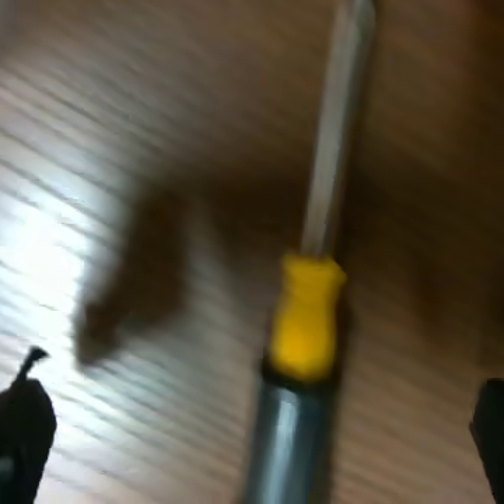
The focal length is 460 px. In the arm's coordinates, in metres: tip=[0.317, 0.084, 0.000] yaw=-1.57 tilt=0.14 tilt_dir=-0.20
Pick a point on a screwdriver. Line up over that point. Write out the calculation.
Screwdriver: at (305, 315)
Where the gripper would land: (257, 411)
Gap right in the picture ≈ 0.009 m
Gap up in the picture ≈ 0.022 m
Picture right, in the arm's axes = (cos(yaw), sin(yaw)) = (cos(-1.57), sin(-1.57)) = (0.001, -1.000)
Picture up, in the arm's axes = (-sin(yaw), cos(yaw)) = (1.000, 0.001)
Move = gap right · picture right + gap up · picture up = 0.009 · (0.001, -1.000) + 0.022 · (1.000, 0.001) = (0.022, -0.009) m
Goal = tip + move = (0.317, 0.084) + (0.022, -0.009) = (0.339, 0.075) m
Length of the move = √(0.022² + (-0.009)²) = 0.024 m
Lined up before moving (within 0.02 m)? 0.024 ≥ 0.02, so no
